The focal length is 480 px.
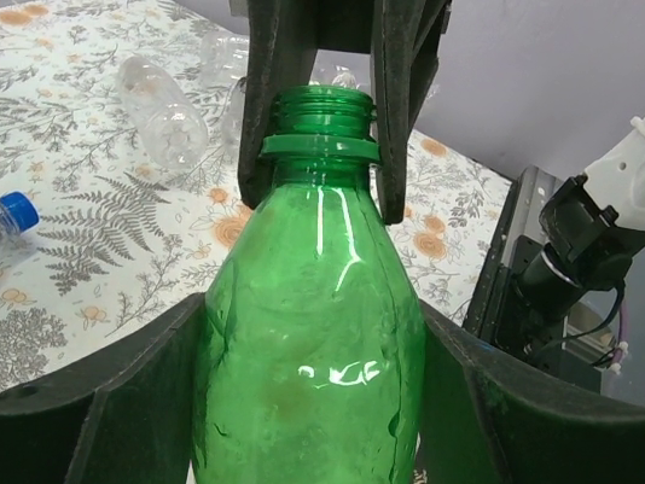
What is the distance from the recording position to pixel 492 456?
77mm

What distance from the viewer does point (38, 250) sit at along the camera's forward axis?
38.4 centimetres

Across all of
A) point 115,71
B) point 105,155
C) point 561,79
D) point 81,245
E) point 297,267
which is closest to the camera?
point 297,267

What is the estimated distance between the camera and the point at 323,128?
0.113m

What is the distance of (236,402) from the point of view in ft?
0.330

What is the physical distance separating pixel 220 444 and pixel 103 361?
3.2 centimetres

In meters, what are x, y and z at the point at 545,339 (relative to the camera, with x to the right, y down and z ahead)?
(0.228, 0.100, 0.484)

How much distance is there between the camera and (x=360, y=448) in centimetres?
9.8

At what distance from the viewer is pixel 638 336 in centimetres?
54.4

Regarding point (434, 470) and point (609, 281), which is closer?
point (434, 470)

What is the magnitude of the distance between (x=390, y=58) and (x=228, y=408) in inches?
3.52

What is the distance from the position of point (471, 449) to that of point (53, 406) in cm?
7.1

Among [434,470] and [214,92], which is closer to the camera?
[434,470]

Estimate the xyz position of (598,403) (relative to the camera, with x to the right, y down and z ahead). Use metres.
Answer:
(0.041, 0.024, 0.071)

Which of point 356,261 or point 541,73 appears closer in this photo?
point 356,261

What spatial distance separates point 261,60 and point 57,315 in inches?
12.34

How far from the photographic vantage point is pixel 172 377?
0.349ft

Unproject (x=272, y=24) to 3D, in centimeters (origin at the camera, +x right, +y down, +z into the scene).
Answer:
(-1.2, -5.3, 11.7)

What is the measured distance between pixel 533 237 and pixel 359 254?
573 millimetres

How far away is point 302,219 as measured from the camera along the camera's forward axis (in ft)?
0.354

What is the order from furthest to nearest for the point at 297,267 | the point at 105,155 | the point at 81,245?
the point at 105,155 → the point at 81,245 → the point at 297,267

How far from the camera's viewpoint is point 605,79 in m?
0.635

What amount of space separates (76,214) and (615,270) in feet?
1.603
